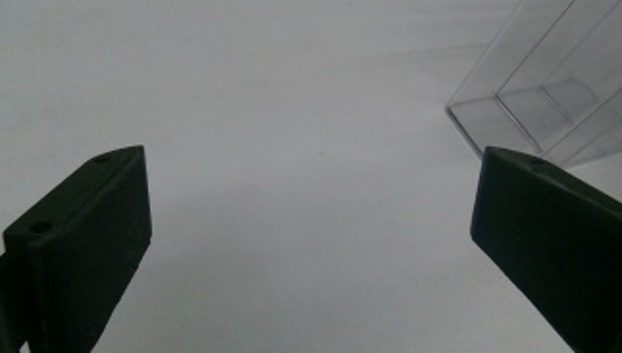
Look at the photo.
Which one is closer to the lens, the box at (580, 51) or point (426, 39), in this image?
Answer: the box at (580, 51)
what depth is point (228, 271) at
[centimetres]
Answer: about 17.1cm
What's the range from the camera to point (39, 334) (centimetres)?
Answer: about 6.5cm
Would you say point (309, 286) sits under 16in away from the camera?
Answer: yes
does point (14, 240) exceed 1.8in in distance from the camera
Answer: yes
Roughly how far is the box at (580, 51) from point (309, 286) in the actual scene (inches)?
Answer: about 6.2in
